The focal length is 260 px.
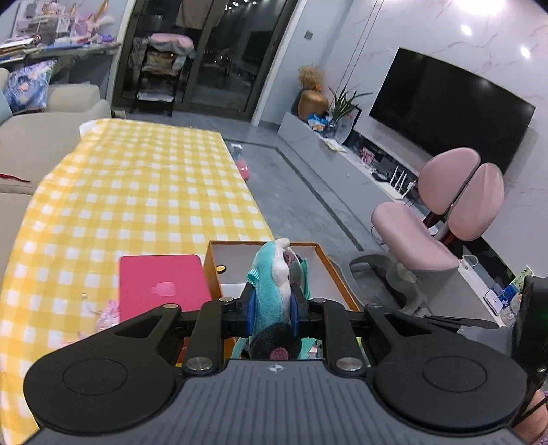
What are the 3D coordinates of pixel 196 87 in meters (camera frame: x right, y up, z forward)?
(-0.877, 1.564, 2.439)

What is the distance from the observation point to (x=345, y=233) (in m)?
1.57

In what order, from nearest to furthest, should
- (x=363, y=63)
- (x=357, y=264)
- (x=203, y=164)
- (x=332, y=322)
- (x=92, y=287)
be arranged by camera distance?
(x=332, y=322) → (x=92, y=287) → (x=203, y=164) → (x=357, y=264) → (x=363, y=63)

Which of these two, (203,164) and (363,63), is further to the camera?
(363,63)

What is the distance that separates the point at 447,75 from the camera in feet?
3.83

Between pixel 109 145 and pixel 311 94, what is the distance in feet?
6.95

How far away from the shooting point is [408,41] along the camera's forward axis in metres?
1.45

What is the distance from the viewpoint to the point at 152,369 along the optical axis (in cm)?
5.2

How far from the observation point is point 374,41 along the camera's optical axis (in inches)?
69.12

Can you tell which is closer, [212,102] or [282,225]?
[282,225]

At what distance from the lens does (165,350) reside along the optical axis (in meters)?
0.07

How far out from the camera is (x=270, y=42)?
7.529ft

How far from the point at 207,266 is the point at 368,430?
35.9cm

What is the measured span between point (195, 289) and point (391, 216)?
2.932 ft

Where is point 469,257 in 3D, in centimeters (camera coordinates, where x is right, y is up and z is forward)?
(117.9, -17.6, 121.5)

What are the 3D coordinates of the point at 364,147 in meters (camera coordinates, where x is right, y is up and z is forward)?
(0.766, 0.690, 2.015)

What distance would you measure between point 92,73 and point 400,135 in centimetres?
277.3

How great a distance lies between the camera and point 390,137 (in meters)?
1.75

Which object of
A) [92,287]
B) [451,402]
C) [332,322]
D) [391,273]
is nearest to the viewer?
[451,402]

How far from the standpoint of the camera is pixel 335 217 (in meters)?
1.68

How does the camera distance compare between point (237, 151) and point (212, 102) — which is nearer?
point (237, 151)

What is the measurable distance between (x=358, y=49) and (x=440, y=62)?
40.71 inches

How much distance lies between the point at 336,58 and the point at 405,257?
2363mm
